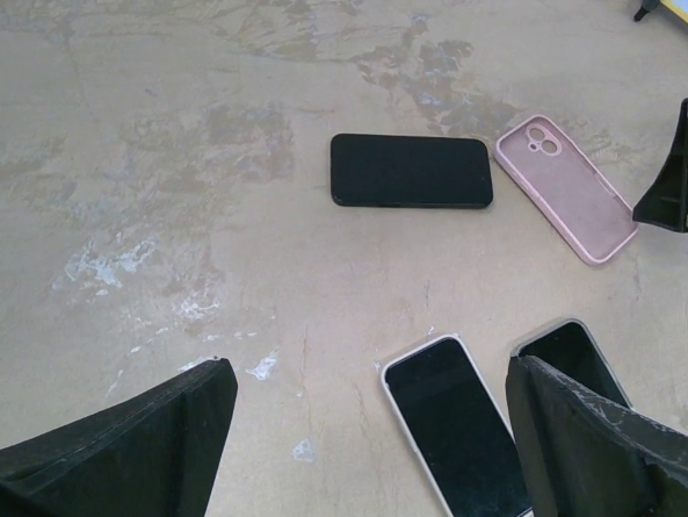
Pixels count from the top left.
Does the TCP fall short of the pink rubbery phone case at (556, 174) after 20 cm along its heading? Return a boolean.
true

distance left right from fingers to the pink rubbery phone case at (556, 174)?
Something like 6.4 in to the right.

